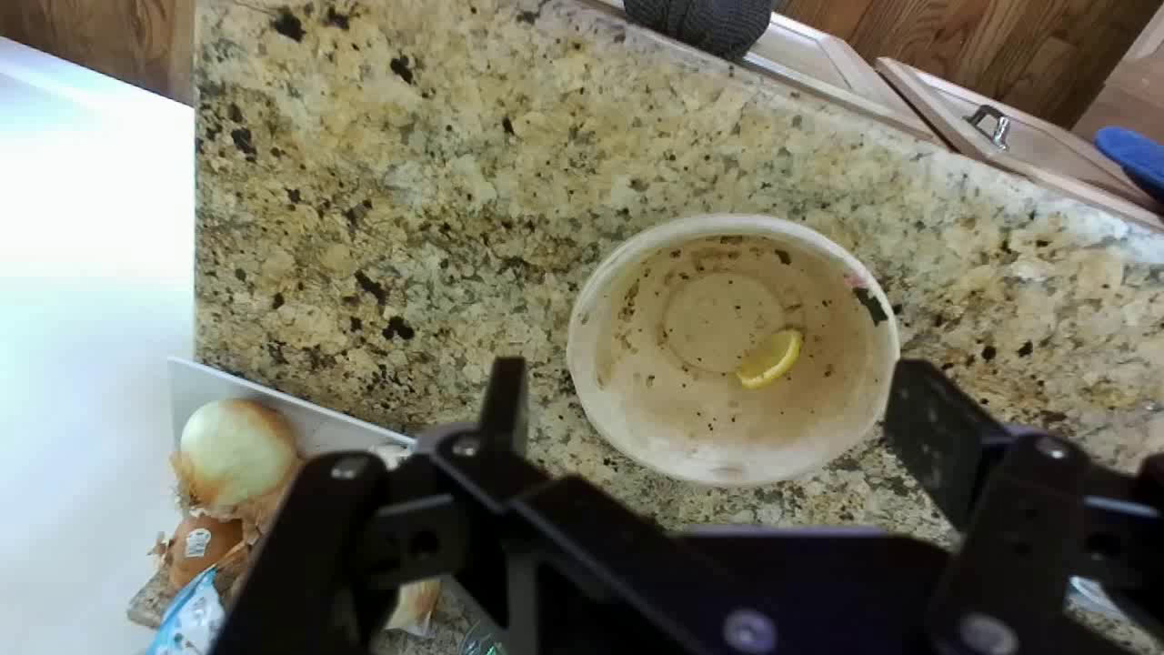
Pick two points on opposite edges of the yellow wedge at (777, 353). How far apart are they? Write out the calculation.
True size: about 5.5 cm
Edge pixels: (741, 383), (802, 334)
Apparent size = sqrt((802 - 741)^2 + (383 - 334)^2) = 78 px
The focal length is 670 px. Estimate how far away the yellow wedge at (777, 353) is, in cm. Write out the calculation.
Distance = focal length * true size / apparent size = 670 * 5.5 / 78 = 47.2 cm
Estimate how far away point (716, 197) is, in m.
0.440
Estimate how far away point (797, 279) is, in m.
0.446
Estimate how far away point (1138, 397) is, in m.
0.450
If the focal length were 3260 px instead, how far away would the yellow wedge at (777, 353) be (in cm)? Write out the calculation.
Distance = focal length * true size / apparent size = 3260 * 5.5 / 78 = 229.9 cm
